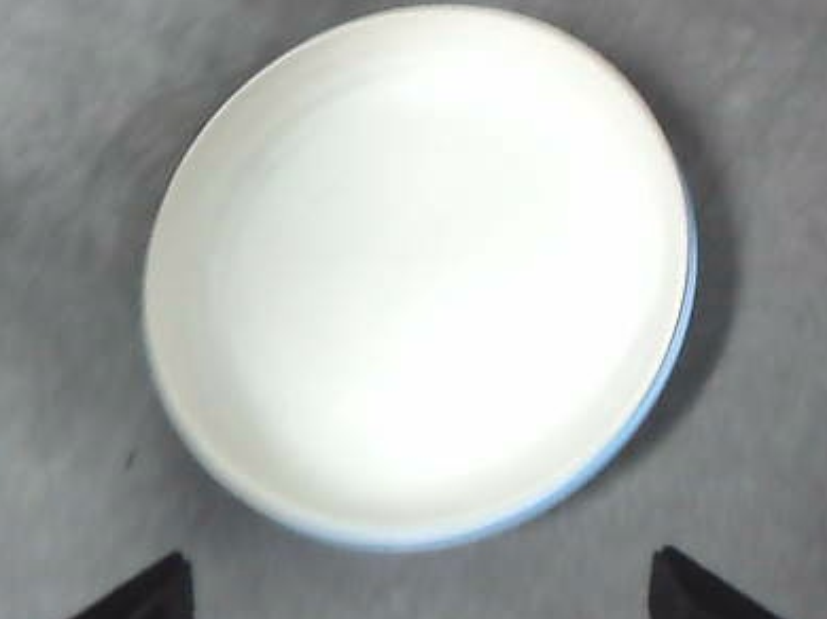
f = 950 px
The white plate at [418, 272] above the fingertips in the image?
Yes.

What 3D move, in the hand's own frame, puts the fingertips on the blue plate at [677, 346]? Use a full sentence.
The TCP reaches the blue plate at [677, 346] after a tool-frame translation of 0.082 m to the right, 0.036 m down and 0.180 m forward.

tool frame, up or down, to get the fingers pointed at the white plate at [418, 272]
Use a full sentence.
In the end effector's frame, pointing straight at the white plate at [418, 272] requires the gripper to move down.

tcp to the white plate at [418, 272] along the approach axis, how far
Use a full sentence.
For the fingertips to be even with the white plate at [418, 272], the arm must advance 0.249 m.

